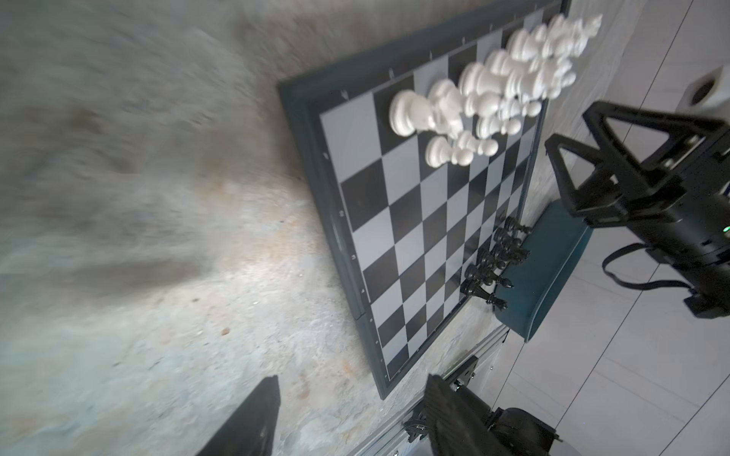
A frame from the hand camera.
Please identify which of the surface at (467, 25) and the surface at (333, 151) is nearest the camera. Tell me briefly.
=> The surface at (333, 151) is nearer.
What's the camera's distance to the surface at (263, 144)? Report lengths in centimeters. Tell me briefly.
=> 10.6 cm, roughly.
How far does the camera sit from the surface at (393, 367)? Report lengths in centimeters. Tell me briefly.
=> Depth: 22.8 cm.
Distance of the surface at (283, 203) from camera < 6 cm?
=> no
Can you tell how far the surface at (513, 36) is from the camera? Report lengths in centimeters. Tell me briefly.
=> Looks like 15.9 cm.
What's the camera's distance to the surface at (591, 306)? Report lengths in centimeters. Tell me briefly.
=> I'd estimate 54.3 cm.
